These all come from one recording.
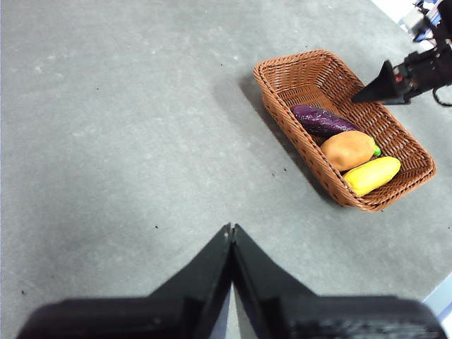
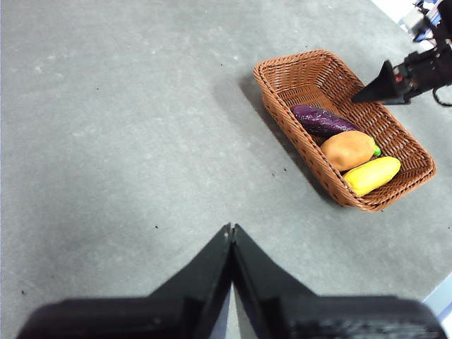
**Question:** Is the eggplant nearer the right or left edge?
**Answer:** right

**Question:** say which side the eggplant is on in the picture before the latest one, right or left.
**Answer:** right

